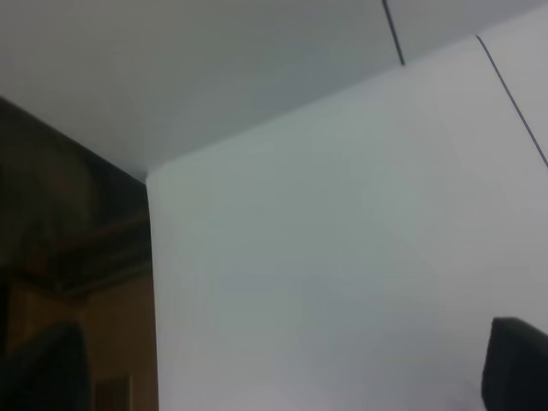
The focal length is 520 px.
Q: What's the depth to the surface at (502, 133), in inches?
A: 21.3 in
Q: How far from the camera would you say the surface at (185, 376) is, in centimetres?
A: 62.6 cm
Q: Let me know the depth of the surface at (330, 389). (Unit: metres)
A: 0.541 m
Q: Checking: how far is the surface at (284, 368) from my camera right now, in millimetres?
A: 571 mm
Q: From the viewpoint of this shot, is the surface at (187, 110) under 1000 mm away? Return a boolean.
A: true
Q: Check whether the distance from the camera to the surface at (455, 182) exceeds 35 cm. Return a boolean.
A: true
